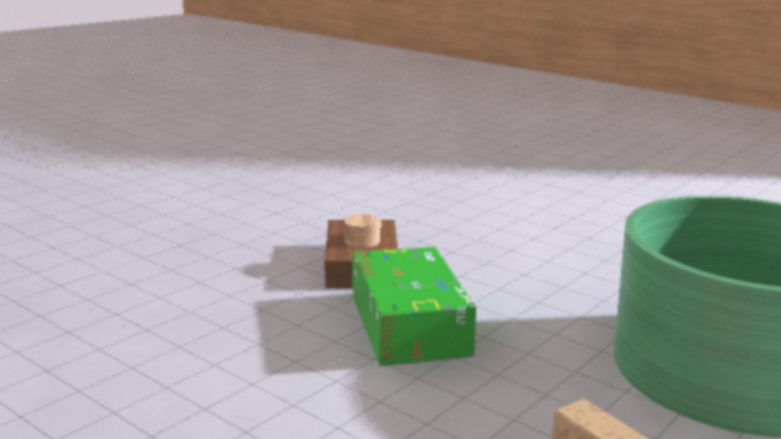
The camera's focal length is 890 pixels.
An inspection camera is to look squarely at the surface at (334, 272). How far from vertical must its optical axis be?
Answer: 90°
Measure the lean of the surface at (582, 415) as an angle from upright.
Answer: 89°
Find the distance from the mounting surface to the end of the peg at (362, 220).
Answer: 0.5 inches
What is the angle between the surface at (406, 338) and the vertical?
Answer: 0°
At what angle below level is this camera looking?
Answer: 20°
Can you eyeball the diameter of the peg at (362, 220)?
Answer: 0.8 inches
